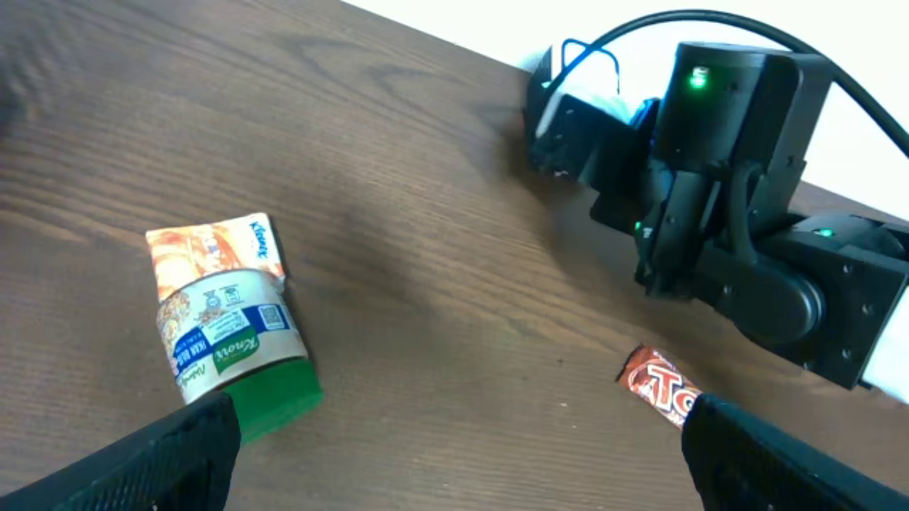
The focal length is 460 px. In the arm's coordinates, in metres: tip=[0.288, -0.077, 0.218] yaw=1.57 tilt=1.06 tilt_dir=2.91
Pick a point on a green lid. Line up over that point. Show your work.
Green lid: pixel (276, 395)
Spot straight below the gripper: (310, 498)
Gap right in the picture ≈ -0.032 m
Gap up in the picture ≈ 0.043 m
Picture right, in the arm's axes = (cos(yaw), sin(yaw)) = (cos(1.57), sin(1.57)) = (0.001, 1.000)
Picture up, in the arm's axes = (-sin(yaw), cos(yaw)) = (-1.000, 0.001)
Move = gap right · picture right + gap up · picture up = -0.032 · (0.001, 1.000) + 0.043 · (-1.000, 0.001) = (-0.043, -0.032) m
New position = tip + move = (0.288, -0.077) + (-0.043, -0.032) = (0.245, -0.109) m
Distance to move = √((-0.043)² + (-0.032)²) = 0.054 m
Lined up already (within 0.02 m)? 0.054 ≥ 0.02, so no
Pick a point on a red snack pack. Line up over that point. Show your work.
Red snack pack: pixel (651, 376)
Spot straight below the gripper: (310, 498)
Gap right in the picture ≈ 0.265 m
Gap up in the picture ≈ 0.100 m
Picture right, in the arm's axes = (cos(yaw), sin(yaw)) = (cos(1.57), sin(1.57)) = (0.001, 1.000)
Picture up, in the arm's axes = (-sin(yaw), cos(yaw)) = (-1.000, 0.001)
Move = gap right · picture right + gap up · picture up = 0.265 · (0.001, 1.000) + 0.100 · (-1.000, 0.001) = (-0.100, 0.265) m
New position = tip + move = (0.288, -0.077) + (-0.100, 0.265) = (0.188, 0.188) m
Distance to move = √((-0.100)² + 0.265²) = 0.283 m
Lined up already (within 0.02 m)? 0.283 ≥ 0.02, so no
